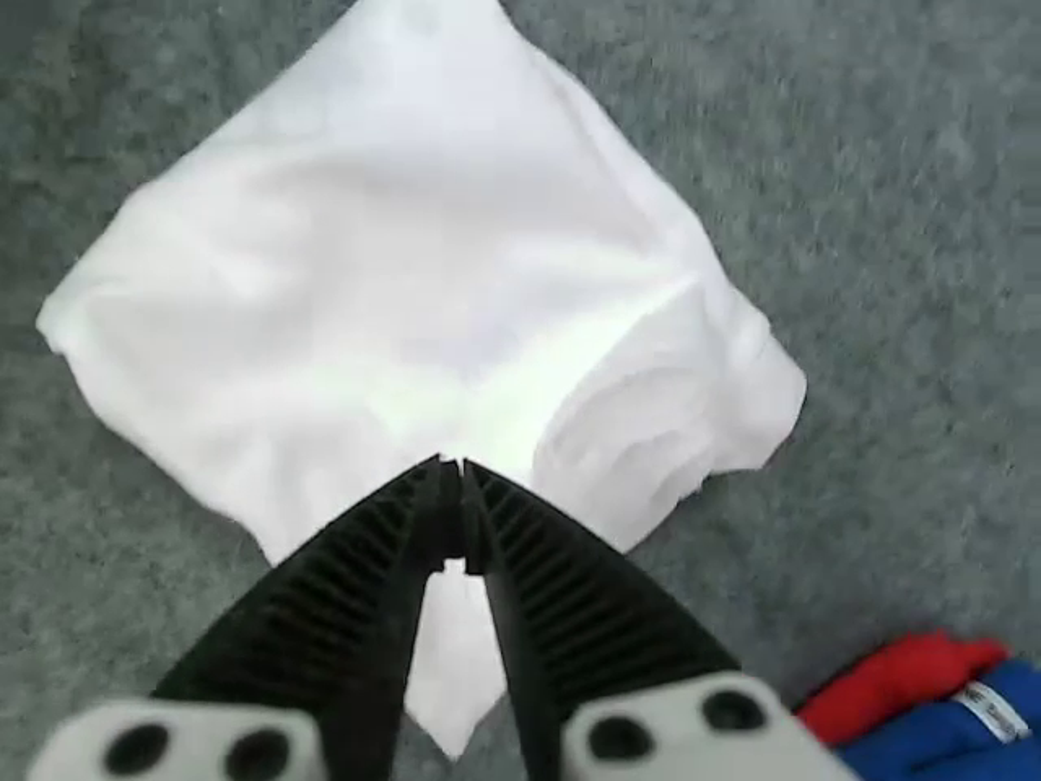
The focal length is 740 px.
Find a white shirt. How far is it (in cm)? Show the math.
Position in the image: (374, 277)
Edge pixels: (230, 516), (643, 161)
Apparent span = sqrt((643 - 230)**2 + (516 - 161)**2) = 545 px
Real span ~ 15.7 cm
Distance = focal length * real span / apparent span = 740 * 15.7 / 545 = 21.3 cm
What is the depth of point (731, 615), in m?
0.263
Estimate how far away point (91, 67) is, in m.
0.197
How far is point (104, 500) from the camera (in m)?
0.211
